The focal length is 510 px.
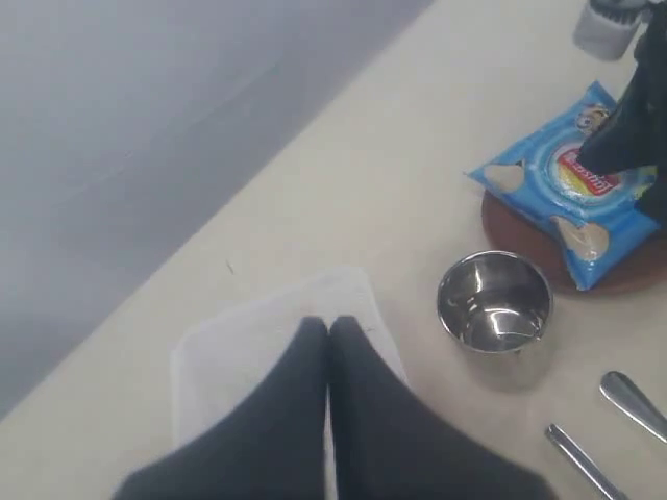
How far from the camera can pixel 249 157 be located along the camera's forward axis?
23.23 inches

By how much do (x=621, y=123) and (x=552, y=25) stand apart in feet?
0.834

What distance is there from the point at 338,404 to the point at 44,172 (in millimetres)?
502

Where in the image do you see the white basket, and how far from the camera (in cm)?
(210, 355), 37.9 cm

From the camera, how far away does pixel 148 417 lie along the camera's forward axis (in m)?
0.452

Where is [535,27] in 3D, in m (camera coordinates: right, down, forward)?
(0.208, -0.204, 0.530)

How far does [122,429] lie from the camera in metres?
0.456

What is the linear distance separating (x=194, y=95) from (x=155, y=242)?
0.169m

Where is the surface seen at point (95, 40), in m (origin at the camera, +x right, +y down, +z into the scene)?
(-0.215, -0.170, 0.472)

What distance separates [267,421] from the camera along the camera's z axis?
7.2cm

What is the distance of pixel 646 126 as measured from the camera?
30.1 centimetres

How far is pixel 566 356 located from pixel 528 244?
8.5cm

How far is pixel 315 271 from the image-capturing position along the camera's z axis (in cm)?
46.4

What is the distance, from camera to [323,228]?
489 millimetres

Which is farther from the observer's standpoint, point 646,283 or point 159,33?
point 159,33

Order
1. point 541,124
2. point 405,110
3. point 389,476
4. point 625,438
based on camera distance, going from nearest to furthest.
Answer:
point 389,476 → point 625,438 → point 541,124 → point 405,110

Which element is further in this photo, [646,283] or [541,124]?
[541,124]

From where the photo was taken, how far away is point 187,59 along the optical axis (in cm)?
52.8
